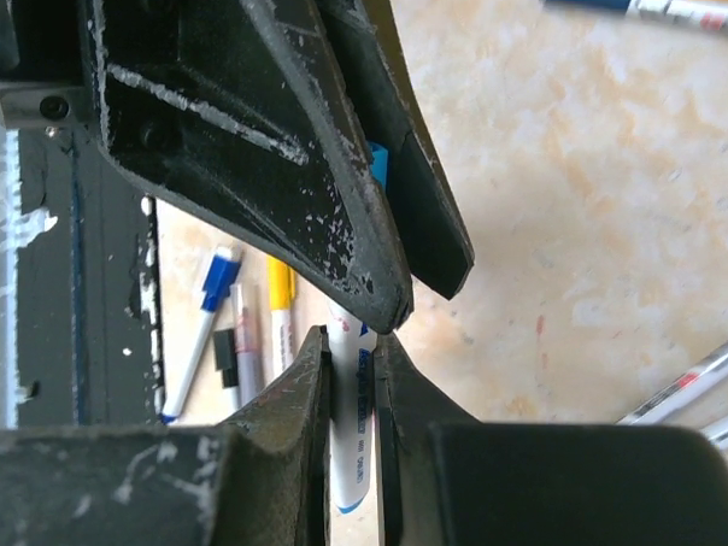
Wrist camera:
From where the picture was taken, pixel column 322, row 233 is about 94 millimeters away.
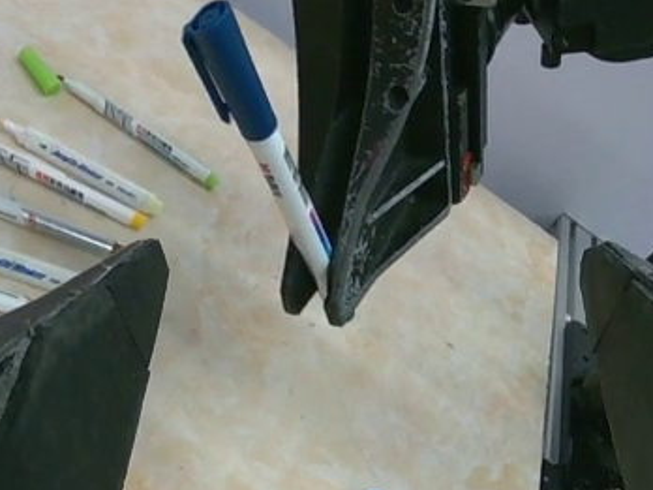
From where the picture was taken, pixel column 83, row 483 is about 114 millimeters away.
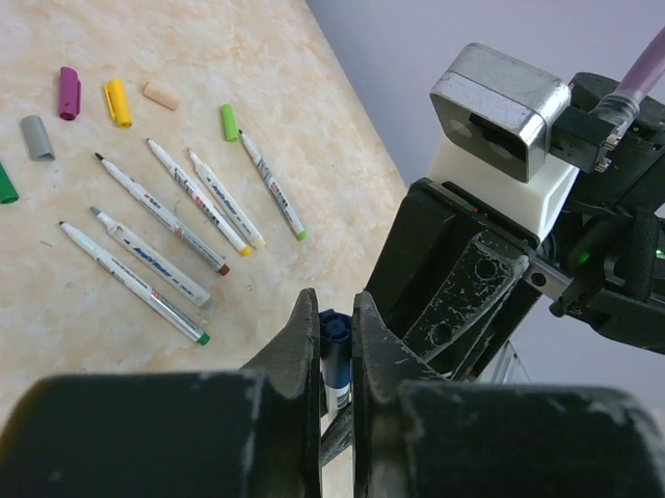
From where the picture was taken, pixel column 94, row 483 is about 29 millimeters away.
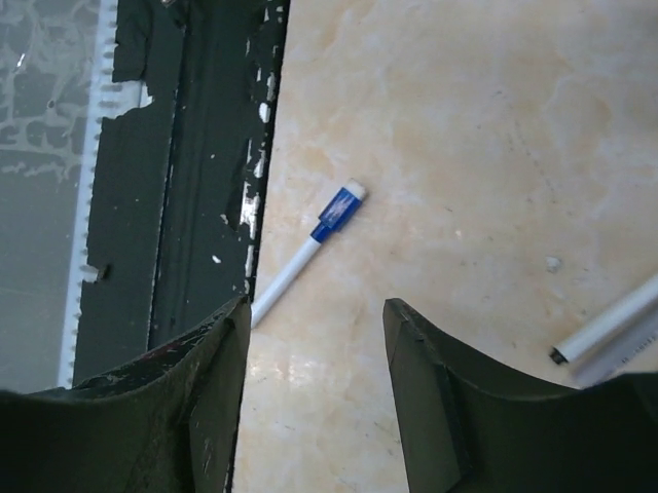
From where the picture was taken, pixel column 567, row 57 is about 212 millimeters away.
